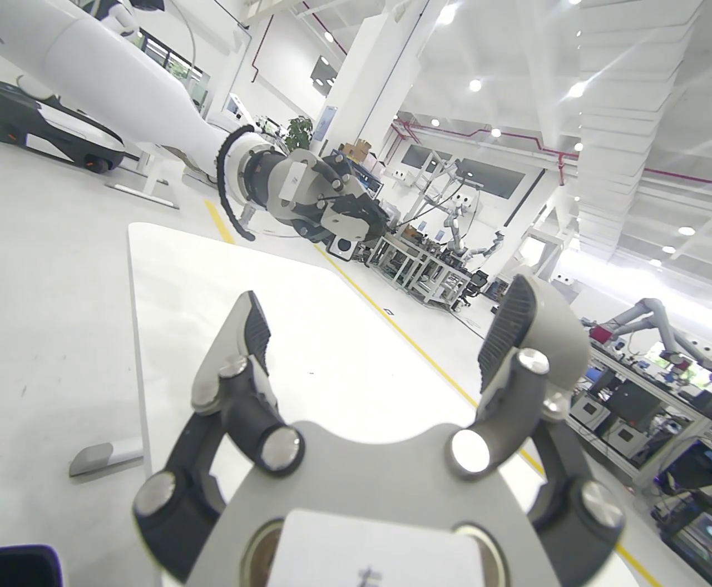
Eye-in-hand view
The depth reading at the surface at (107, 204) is 1.87 m.
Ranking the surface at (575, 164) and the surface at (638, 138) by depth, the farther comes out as the surface at (575, 164).
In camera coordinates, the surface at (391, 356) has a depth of 0.63 m.
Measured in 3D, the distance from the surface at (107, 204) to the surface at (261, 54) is 6.55 m.
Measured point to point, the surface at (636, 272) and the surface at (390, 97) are 6.73 m apart.
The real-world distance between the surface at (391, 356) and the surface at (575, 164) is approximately 7.79 m.
